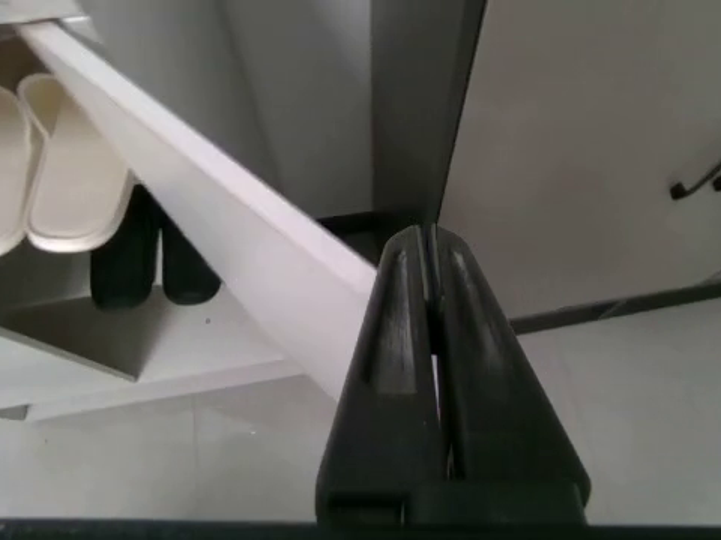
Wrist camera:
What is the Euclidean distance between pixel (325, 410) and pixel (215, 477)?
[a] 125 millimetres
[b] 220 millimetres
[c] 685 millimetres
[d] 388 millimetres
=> b
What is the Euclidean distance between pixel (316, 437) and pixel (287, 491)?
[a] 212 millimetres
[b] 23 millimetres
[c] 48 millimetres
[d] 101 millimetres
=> d
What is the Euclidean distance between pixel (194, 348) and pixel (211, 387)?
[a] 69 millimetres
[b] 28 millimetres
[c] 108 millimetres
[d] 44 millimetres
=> c
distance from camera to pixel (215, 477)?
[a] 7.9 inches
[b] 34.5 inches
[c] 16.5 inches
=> b
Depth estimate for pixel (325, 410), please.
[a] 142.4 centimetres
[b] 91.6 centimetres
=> b
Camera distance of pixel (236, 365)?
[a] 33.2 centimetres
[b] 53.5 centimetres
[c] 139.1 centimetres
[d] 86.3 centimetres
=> d
